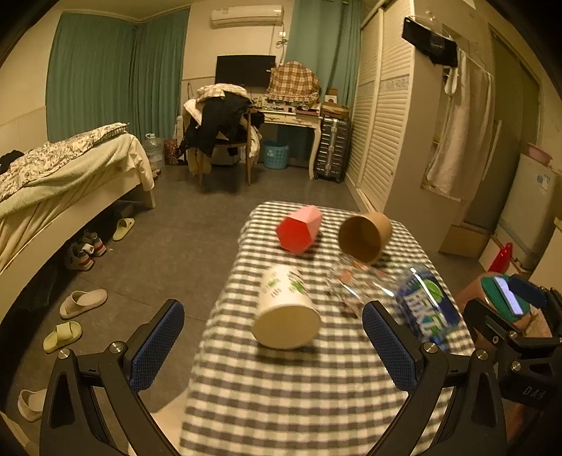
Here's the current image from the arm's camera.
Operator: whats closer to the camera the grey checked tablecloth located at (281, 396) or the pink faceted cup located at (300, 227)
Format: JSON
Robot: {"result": "grey checked tablecloth"}
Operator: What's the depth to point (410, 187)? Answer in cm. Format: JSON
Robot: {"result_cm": 108.2}
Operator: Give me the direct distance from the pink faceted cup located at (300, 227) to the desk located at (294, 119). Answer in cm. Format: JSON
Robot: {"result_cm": 200.6}
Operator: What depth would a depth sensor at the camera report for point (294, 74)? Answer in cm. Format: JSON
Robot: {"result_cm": 189.8}
